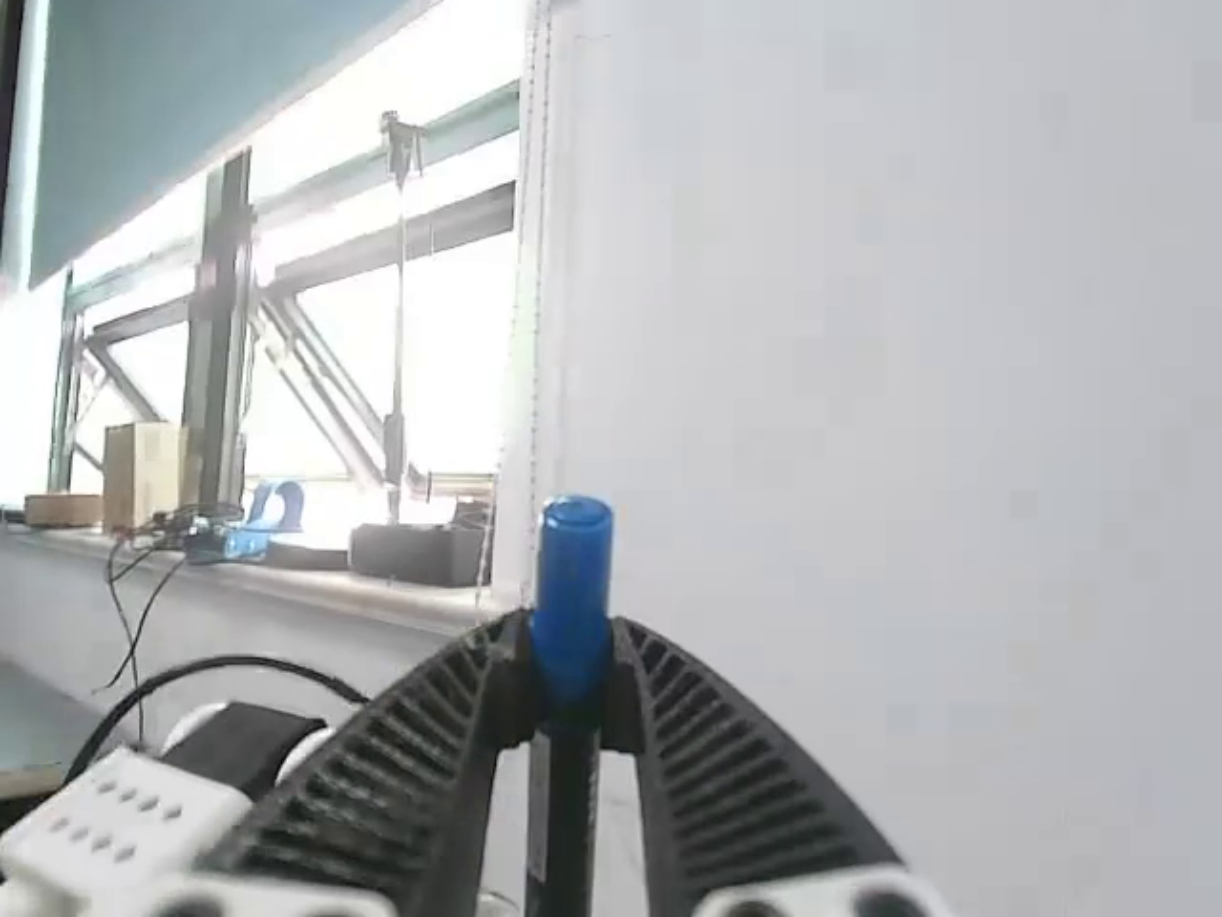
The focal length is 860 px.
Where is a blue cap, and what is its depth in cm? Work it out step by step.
Position in the image: (569, 631)
Edge pixels: (567, 702), (575, 498)
Size in the image = sqrt((575 - 567)^2 + (702 - 498)^2) = 204 px
Real size: about 2.9 cm
Depth = focal length * real size / size in the image = 860 * 2.9 / 204 = 12.2 cm
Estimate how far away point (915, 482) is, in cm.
47.1
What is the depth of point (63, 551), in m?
1.48
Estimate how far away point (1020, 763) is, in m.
0.43
